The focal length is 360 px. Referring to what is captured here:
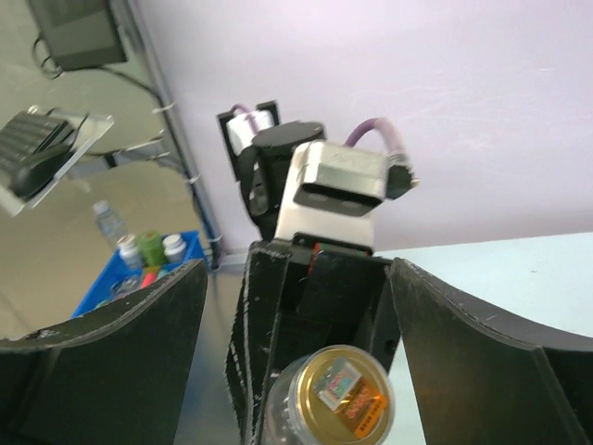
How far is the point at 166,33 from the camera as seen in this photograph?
2.165 ft

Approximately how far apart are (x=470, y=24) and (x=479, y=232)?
0.434m

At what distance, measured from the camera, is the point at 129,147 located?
2.394 feet

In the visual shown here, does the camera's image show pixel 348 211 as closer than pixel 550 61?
Yes

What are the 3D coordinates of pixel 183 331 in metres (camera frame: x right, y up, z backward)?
(-0.039, -0.035, -0.120)

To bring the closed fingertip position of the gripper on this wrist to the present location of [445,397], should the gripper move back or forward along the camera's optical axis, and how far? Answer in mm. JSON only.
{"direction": "back", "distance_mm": 55}

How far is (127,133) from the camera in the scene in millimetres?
747

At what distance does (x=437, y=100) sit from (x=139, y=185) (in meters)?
0.674

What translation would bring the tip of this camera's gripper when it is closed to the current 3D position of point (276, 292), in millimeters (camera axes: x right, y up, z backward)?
(-12, -20, -50)

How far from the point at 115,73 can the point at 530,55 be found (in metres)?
0.760

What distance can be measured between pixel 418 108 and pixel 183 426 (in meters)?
0.684

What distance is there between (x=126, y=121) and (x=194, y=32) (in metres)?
0.234

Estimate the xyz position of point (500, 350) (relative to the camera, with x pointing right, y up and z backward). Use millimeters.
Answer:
(38, -24, -68)

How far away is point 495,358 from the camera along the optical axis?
2.76 inches

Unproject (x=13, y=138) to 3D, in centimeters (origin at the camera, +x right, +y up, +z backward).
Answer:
(-51.0, 15.4, -63.5)

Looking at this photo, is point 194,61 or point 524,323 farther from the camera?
point 194,61

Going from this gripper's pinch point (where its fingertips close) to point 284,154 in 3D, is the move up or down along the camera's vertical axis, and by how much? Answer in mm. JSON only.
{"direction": "up", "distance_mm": 68}

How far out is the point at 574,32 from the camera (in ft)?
1.998

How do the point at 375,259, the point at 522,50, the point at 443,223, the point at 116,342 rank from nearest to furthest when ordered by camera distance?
the point at 116,342
the point at 375,259
the point at 522,50
the point at 443,223

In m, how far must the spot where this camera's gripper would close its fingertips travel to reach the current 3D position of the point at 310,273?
0.067

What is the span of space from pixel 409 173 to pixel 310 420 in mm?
131

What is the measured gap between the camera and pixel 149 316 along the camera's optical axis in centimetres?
9.4

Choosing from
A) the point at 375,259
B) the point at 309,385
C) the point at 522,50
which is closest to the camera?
the point at 309,385

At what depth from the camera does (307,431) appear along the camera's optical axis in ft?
0.450

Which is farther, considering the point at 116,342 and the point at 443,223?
the point at 443,223

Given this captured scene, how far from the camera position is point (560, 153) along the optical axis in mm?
717

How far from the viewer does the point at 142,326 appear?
9.0 cm
